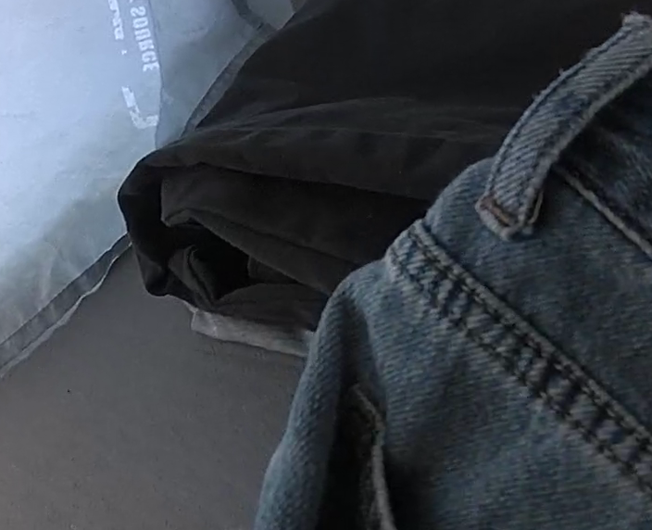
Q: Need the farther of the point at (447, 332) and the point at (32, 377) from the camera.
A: The point at (32, 377)
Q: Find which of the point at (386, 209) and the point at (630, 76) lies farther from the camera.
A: The point at (386, 209)
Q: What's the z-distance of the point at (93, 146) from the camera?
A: ~33.7 cm
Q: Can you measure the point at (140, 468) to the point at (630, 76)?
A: ~20.0 cm
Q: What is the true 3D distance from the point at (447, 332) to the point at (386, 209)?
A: ~6.8 cm
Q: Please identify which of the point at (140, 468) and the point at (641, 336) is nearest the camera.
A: The point at (641, 336)
